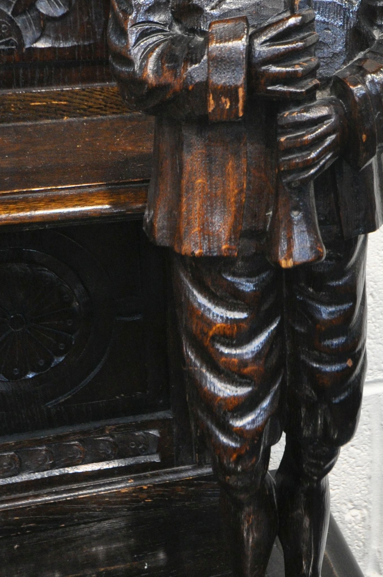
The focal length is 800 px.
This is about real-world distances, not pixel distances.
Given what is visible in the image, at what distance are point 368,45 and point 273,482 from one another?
327 mm

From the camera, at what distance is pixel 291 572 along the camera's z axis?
1.98 ft

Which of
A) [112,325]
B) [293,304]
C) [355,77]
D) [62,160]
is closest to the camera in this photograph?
[355,77]

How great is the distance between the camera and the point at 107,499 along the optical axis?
85cm

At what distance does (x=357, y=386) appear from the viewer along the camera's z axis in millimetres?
544

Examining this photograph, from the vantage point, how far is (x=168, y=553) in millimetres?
785

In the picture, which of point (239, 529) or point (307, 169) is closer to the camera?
point (307, 169)

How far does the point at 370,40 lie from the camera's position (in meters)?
0.49

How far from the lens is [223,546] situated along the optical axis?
75cm

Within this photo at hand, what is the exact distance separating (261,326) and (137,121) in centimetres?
27

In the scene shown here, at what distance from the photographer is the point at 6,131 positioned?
27.1 inches

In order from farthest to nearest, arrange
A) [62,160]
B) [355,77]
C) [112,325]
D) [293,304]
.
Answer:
[112,325] → [62,160] → [293,304] → [355,77]

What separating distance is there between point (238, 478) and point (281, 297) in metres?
0.12

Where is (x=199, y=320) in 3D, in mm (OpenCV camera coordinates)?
(5, 19, 512)

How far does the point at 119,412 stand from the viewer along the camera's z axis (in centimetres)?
87

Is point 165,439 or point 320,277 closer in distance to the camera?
point 320,277

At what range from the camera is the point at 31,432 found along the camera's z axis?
857 millimetres

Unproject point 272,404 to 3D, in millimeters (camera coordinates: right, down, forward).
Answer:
(52, 72, 528)

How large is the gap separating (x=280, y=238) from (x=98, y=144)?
28 centimetres

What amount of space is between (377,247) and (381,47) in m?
0.38

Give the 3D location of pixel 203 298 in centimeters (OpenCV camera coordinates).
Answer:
(1, 1, 51)

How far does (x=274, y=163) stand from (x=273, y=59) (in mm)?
64
